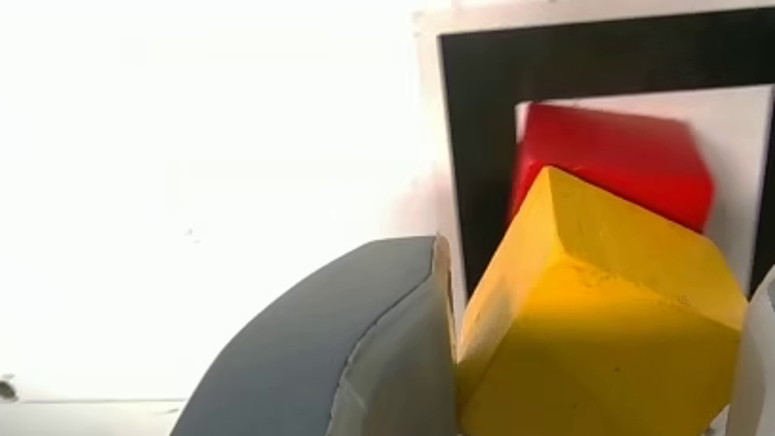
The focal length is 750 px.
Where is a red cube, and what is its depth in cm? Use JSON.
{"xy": [621, 162], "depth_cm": 15.7}
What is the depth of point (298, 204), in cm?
20.7
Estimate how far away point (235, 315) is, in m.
0.23
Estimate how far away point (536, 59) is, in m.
0.18
